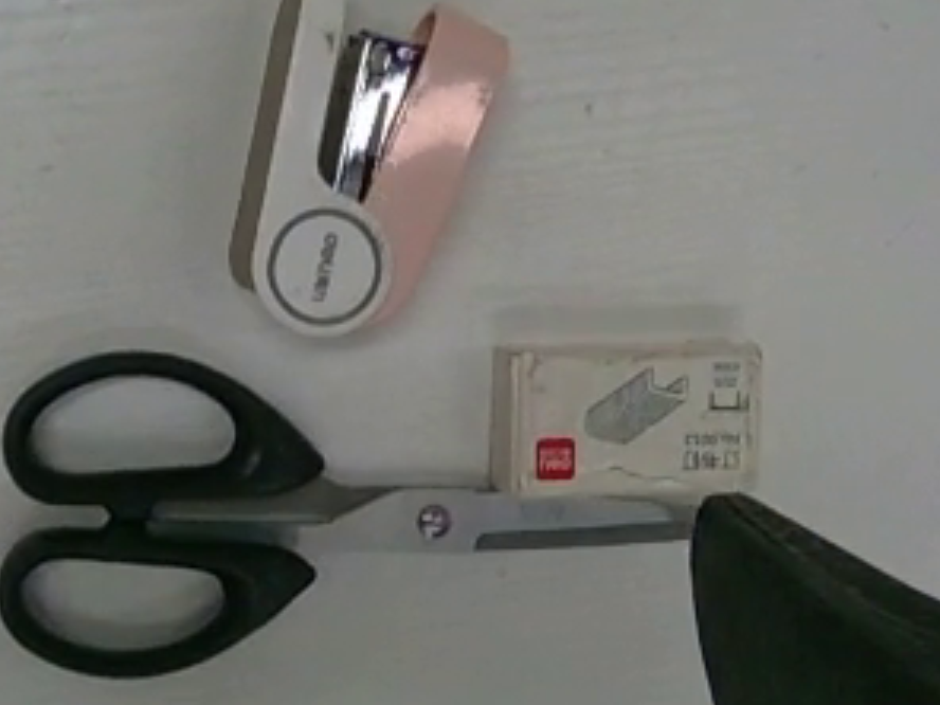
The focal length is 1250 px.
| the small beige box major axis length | 6 centimeters |
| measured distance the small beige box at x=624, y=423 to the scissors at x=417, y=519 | 5 centimeters |
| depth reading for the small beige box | 25 centimeters |
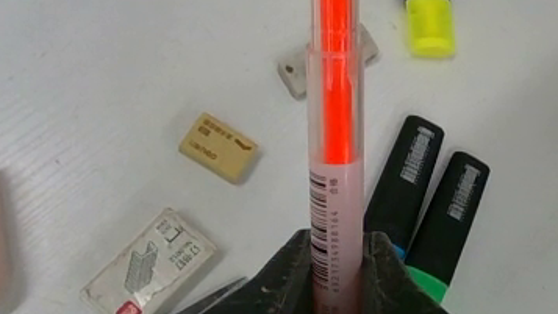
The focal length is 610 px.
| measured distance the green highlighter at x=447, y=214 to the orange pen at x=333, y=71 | 24 centimeters |
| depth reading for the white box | 28 centimeters |
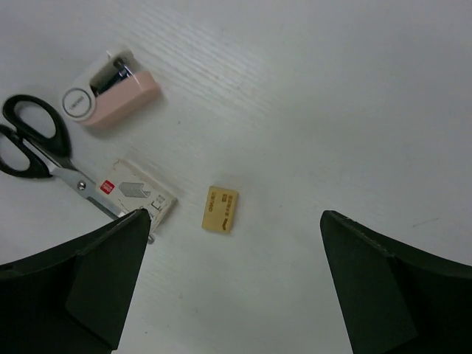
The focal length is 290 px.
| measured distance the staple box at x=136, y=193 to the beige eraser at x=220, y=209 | 6 centimeters |
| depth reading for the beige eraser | 22 centimeters |
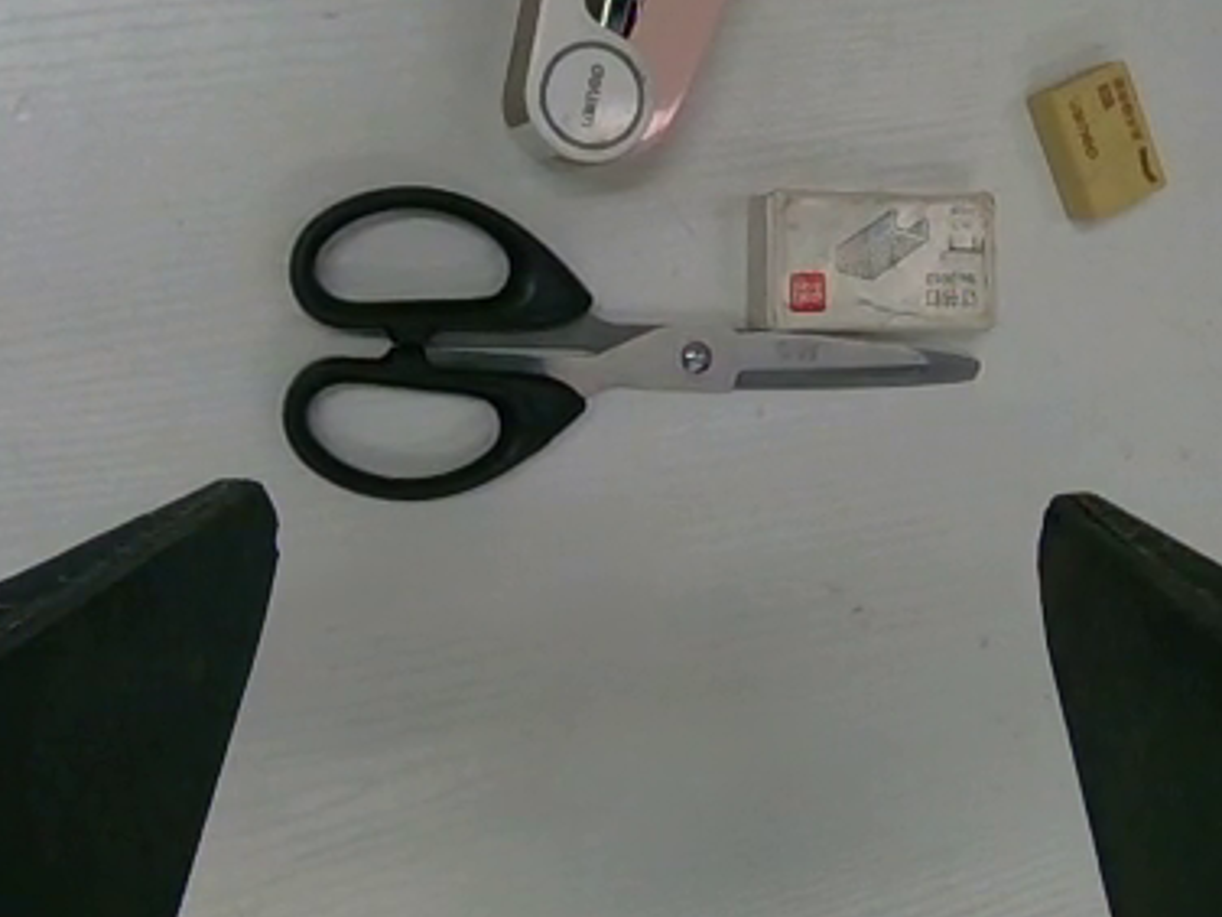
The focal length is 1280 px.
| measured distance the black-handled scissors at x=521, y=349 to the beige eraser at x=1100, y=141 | 14 centimeters |
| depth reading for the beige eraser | 29 centimeters |
